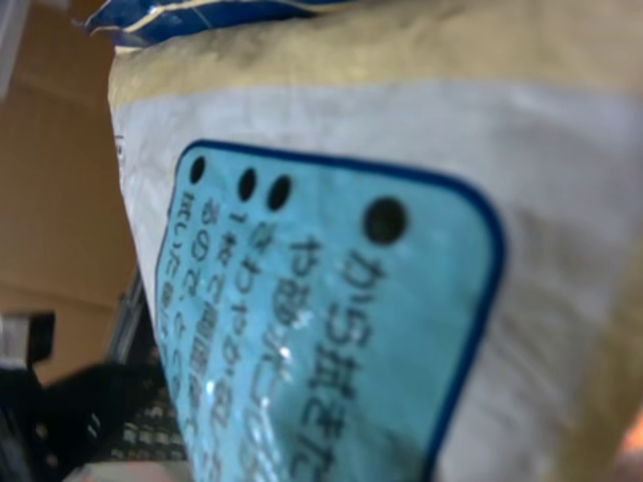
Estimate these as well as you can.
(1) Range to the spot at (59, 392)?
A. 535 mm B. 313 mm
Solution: B.
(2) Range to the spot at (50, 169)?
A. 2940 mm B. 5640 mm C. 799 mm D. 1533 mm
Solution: C.
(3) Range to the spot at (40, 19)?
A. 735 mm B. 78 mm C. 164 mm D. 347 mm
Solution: A.
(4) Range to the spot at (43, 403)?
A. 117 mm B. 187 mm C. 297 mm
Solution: C.
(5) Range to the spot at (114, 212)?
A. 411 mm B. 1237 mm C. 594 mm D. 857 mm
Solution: D.
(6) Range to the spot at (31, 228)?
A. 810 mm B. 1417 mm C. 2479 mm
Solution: A.
